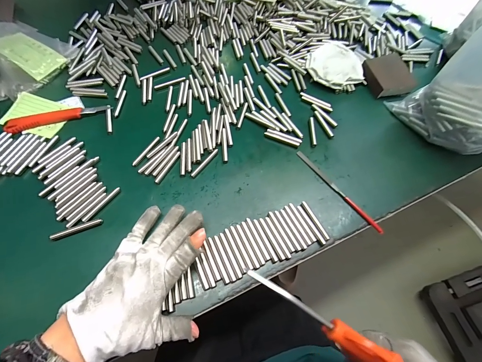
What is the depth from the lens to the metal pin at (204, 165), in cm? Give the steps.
Edge pixels: (218, 149), (191, 177)
Actual size across the view: about 5.7 cm
Apparent size = sqrt((218 - 191)^2 + (177 - 149)^2) = 39 px
Focal length: about 230 px
Depth = focal length * actual size / apparent size = 230 * 5.7 / 39 = 33.6 cm
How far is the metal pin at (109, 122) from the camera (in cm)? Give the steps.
Edge pixels: (108, 108), (110, 134)
Actual size across the view: about 4.1 cm
Apparent size = sqrt((110 - 108)^2 + (134 - 108)^2) = 26 px
Depth = focal length * actual size / apparent size = 230 * 4.1 / 26 = 36.3 cm
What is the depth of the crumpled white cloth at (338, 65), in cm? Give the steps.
Edge pixels: (305, 66), (362, 66)
Actual size across the view: about 10.9 cm
Apparent size = 362 - 305 = 57 px
Depth = focal length * actual size / apparent size = 230 * 10.9 / 57 = 44.0 cm
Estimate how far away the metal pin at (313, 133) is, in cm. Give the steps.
Edge pixels: (310, 117), (314, 146)
Actual size across the view: about 4.9 cm
Apparent size = sqrt((314 - 310)^2 + (146 - 117)^2) = 29 px
Depth = focal length * actual size / apparent size = 230 * 4.9 / 29 = 38.9 cm
